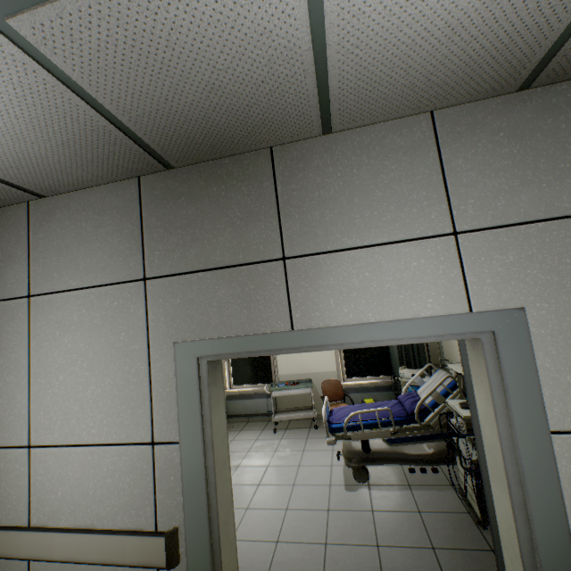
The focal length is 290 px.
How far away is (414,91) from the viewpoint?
4.58ft

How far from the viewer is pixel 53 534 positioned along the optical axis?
1.73 meters

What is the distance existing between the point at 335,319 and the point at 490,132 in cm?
128

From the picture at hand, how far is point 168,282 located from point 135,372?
1.96ft

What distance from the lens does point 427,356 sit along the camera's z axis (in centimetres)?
581

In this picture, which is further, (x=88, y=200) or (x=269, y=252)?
(x=88, y=200)

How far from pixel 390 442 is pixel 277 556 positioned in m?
1.81

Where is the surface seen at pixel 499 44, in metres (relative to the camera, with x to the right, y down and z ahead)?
(0.89, -1.00, 1.19)

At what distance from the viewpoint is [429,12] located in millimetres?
1024

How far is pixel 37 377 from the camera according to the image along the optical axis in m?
1.93

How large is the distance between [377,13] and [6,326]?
2802mm

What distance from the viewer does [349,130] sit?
1.66 meters

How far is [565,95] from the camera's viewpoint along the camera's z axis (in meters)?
1.45

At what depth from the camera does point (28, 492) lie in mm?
1855

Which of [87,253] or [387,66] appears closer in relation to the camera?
[387,66]

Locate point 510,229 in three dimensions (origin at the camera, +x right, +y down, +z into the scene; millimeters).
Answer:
(1139, -282, 1443)

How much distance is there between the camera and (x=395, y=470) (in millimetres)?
3998

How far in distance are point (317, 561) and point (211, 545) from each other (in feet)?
5.62

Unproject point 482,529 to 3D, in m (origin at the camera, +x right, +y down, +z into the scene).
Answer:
(1.94, 2.41, 2.82)

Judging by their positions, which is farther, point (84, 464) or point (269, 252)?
point (84, 464)

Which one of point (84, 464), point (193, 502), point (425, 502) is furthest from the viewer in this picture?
point (425, 502)

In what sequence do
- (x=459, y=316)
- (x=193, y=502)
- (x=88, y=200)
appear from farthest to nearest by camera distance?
1. (x=88, y=200)
2. (x=193, y=502)
3. (x=459, y=316)

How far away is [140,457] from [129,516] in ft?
1.13
